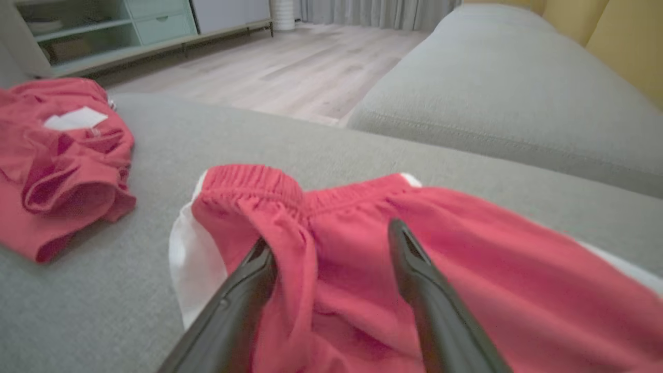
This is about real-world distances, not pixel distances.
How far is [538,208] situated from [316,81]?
158.5cm

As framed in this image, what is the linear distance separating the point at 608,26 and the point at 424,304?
136.0 cm

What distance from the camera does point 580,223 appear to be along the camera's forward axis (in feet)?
0.583

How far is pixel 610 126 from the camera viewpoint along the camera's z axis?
1.140ft

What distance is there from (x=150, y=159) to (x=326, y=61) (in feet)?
6.353

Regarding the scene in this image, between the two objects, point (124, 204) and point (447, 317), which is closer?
point (447, 317)

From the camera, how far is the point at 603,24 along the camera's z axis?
0.856 meters

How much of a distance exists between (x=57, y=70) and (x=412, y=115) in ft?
6.254

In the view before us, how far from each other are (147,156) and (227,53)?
2.345 meters

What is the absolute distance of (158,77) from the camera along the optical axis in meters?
1.653

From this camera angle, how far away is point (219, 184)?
4.23 inches

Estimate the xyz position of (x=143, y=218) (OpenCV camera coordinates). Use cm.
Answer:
(-13.1, 0.7, 17.4)

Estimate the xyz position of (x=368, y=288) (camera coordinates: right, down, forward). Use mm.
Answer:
(16, 35, 111)

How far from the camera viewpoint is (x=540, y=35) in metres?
0.804

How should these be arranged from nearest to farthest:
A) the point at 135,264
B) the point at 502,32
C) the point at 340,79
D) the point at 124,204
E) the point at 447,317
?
the point at 447,317 → the point at 135,264 → the point at 124,204 → the point at 502,32 → the point at 340,79

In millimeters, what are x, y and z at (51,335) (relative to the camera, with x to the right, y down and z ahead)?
(-142, 65, 121)

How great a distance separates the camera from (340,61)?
1.887 m

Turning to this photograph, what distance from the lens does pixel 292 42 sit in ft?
7.752

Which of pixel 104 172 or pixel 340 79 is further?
pixel 340 79

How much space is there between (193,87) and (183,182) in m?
1.625

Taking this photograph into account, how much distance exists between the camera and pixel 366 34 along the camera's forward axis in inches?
103.88

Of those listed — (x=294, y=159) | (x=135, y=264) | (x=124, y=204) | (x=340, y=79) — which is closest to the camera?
(x=135, y=264)

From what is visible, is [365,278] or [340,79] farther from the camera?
[340,79]
